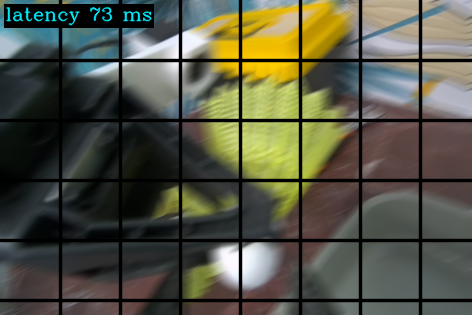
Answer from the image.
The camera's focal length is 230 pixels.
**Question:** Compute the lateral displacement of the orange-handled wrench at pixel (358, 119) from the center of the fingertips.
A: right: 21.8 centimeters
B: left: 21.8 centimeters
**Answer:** A: right: 21.8 centimeters

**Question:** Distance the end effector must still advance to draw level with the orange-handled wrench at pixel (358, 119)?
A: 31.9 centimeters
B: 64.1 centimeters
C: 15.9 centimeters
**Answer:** A: 31.9 centimeters

